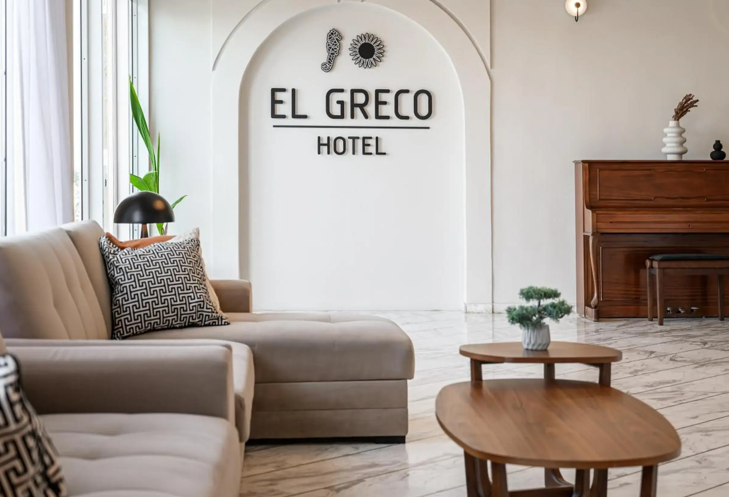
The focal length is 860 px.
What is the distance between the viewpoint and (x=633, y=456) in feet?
6.07

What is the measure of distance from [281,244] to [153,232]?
3.29ft

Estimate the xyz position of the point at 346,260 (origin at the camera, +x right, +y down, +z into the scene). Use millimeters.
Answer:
(-144, 93, 6881)

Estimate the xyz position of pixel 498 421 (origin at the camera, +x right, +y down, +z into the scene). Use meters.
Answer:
(0.34, 0.44, 2.17)

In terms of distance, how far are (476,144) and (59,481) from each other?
19.3ft

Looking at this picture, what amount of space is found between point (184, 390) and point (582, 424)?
1.02m

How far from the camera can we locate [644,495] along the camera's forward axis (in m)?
2.02

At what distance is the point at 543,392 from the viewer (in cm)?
253

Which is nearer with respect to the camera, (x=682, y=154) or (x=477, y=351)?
(x=477, y=351)

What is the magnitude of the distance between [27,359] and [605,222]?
15.9 ft

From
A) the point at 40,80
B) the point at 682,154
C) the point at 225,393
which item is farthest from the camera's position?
the point at 682,154

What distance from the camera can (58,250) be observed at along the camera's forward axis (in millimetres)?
2903

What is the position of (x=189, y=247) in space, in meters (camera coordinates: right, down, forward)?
(-0.74, 0.00, 3.64)

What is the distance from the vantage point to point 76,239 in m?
3.20

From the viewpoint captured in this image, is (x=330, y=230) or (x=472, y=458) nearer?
(x=472, y=458)

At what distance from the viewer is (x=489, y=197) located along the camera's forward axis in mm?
6793

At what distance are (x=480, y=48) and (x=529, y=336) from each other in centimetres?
440

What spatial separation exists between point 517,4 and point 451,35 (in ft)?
1.90

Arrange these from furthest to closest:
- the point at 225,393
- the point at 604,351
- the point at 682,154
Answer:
1. the point at 682,154
2. the point at 604,351
3. the point at 225,393

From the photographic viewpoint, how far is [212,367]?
226 cm

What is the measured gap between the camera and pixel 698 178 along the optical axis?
21.1 ft

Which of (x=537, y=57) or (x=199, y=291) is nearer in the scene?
(x=199, y=291)

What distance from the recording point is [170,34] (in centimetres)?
668
